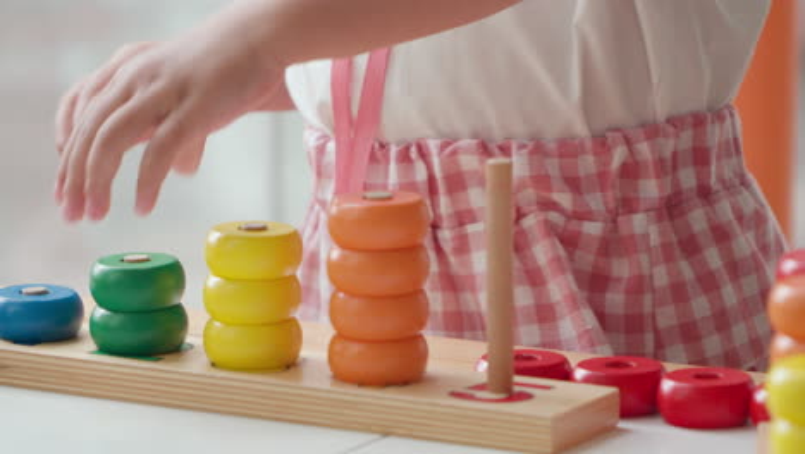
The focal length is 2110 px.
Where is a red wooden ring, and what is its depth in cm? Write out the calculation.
Location: (625, 380)
Edge pixels: (578, 363), (656, 392)
Size in pixels = √((656 − 578)² + (392 − 363)²) = 83 px
True size ≈ 3.4 cm
Distance from the camera = focal length × true size / size in pixels = 2110 × 3.4 / 83 = 86.4 cm
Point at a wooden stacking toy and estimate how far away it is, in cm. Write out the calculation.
Location: (379, 288)
Edge pixels: (379, 191), (379, 384)
Size in pixels = 384 − 191 = 193 px
True size ≈ 7.9 cm
Distance from the camera = focal length × true size / size in pixels = 2110 × 7.9 / 193 = 86.4 cm
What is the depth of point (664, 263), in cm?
108.1
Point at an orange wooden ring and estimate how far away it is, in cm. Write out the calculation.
Location: (379, 270)
Edge pixels: (327, 272), (429, 270)
Size in pixels = √((429 − 327)² + (272 − 270)²) = 102 px
True size ≈ 4.1 cm
Distance from the camera = focal length × true size / size in pixels = 2110 × 4.1 / 102 = 84.8 cm
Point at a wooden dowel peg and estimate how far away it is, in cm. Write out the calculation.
Location: (499, 277)
Edge pixels: (499, 159), (501, 392)
Size in pixels = √((501 − 499)² + (392 − 159)²) = 233 px
True size ≈ 9.2 cm
Distance from the camera = focal length × true size / size in pixels = 2110 × 9.2 / 233 = 83.3 cm
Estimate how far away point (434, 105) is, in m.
1.086
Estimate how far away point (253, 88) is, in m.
0.929
